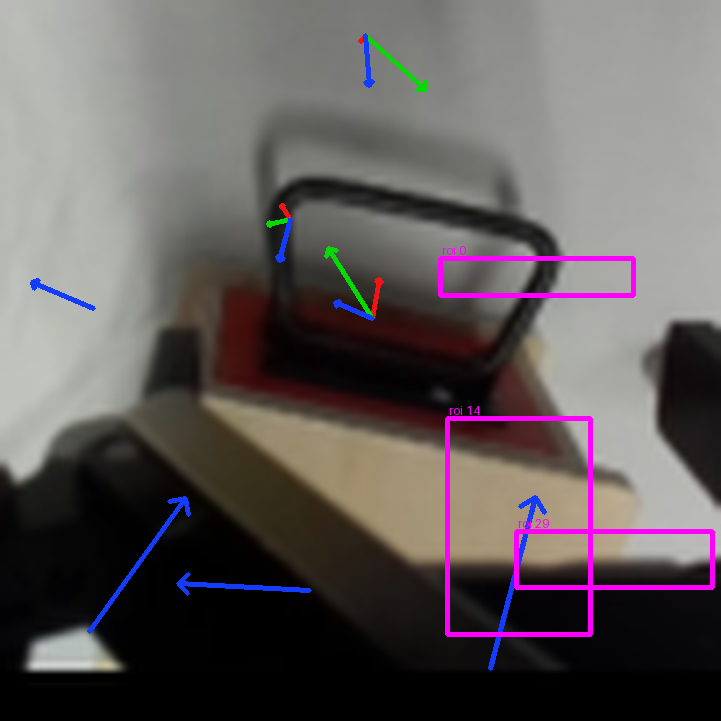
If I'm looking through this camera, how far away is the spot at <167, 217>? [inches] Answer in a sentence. The depth is 13.5 in.
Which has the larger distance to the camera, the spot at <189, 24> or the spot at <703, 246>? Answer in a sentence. The spot at <703, 246> is the farther one.
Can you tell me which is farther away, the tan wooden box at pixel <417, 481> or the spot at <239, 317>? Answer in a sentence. I think the spot at <239, 317>.
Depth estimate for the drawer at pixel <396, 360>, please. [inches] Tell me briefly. 12.5 in or so.
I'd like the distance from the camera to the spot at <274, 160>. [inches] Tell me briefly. 13.2 in, roughly.
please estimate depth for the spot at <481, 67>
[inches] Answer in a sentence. It's 12.9 in away.
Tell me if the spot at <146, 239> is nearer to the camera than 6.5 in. No.
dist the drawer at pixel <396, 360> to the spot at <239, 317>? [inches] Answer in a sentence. I get 2.4 in.
